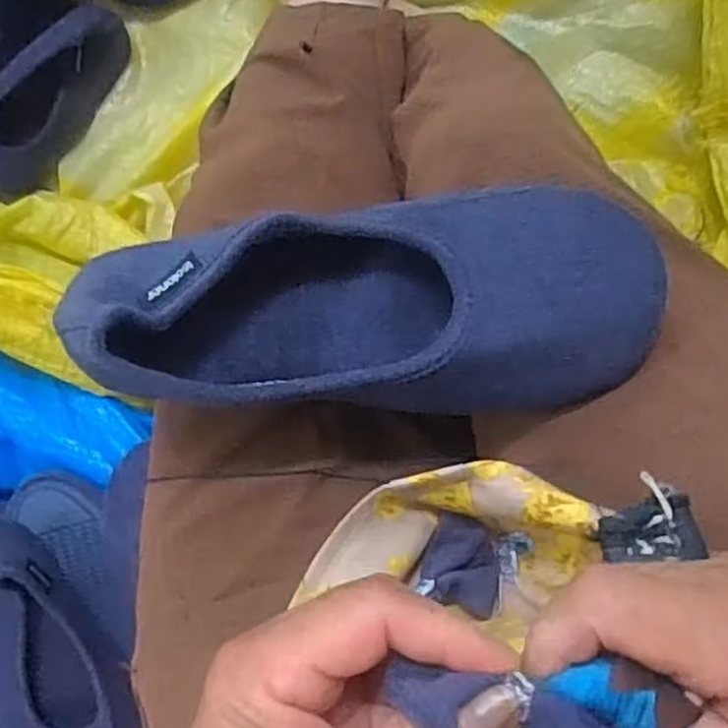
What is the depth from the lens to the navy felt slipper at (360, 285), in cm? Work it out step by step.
Opposite edges: (55, 318), (666, 292)
Real span across the view ≈ 24.8 cm
Apparent span = √((666 - 55)² + (318 - 292)²) = 612 px
Focal length ≈ 760 px
Depth = focal length · real span / apparent span = 760 · 24.8 / 612 = 30.8 cm
